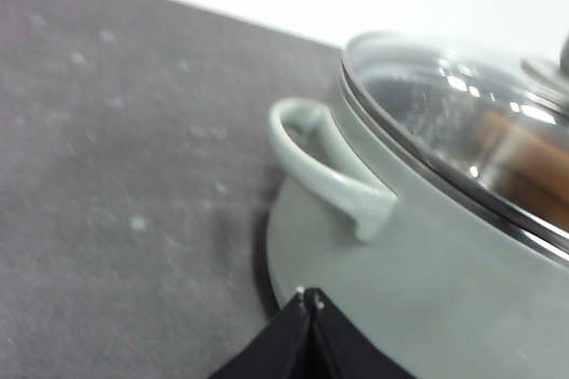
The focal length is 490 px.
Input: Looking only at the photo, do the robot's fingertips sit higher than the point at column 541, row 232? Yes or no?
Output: No.
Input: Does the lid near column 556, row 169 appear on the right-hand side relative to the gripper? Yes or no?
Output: yes
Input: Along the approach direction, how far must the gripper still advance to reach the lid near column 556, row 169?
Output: 18 cm from the fingertips.
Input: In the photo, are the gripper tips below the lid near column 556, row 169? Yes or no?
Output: Yes.
